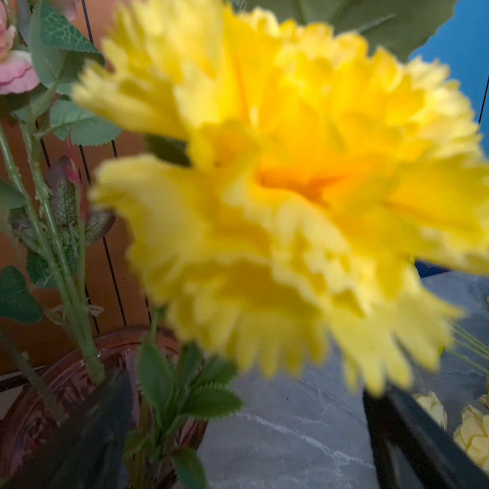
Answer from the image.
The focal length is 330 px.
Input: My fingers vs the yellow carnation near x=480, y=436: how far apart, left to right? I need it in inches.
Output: Right 8.3 in
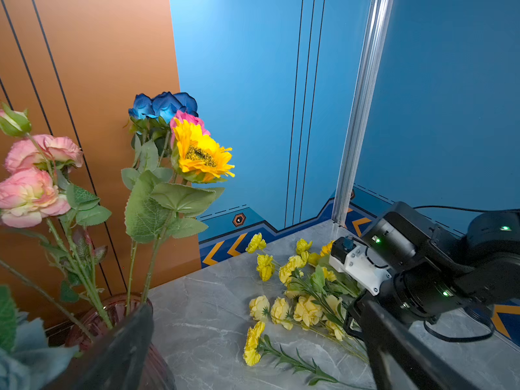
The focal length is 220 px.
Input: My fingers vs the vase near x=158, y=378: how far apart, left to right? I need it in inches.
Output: Left 6.3 in
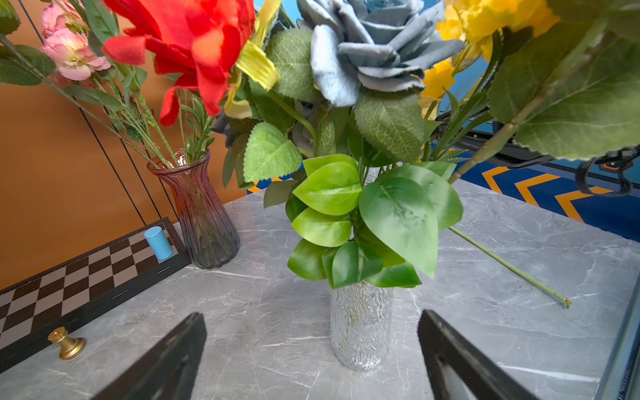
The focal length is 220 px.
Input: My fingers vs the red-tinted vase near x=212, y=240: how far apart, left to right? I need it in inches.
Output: Left 7.8 in
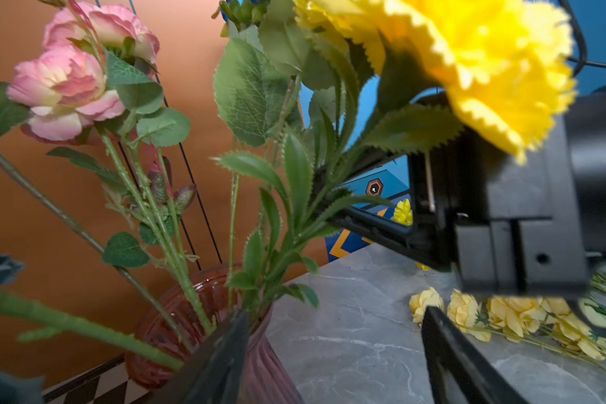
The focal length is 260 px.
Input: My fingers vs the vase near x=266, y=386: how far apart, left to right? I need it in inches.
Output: Left 2.2 in
